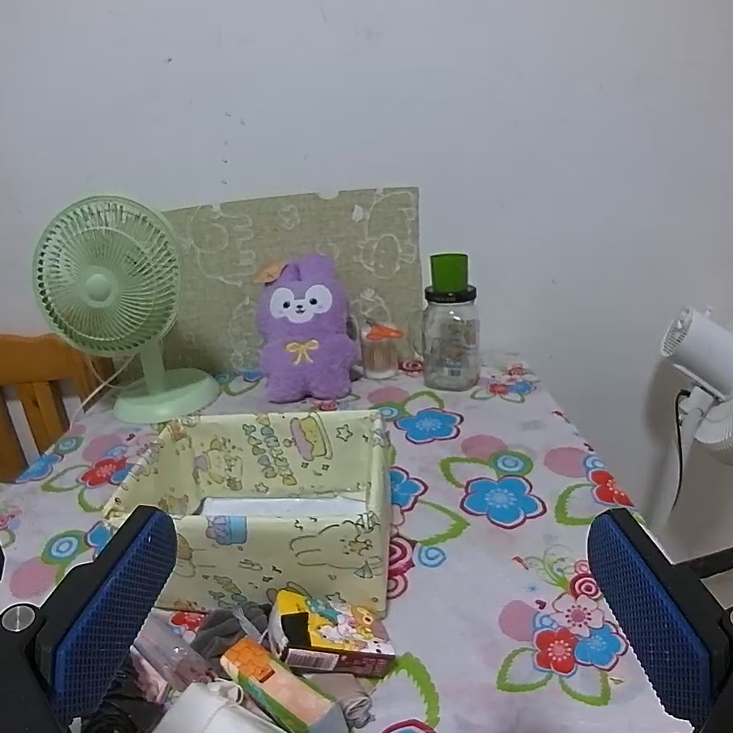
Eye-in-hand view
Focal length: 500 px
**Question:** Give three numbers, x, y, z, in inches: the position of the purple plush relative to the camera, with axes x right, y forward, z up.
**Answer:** (-4.3, 27.1, 2.9)

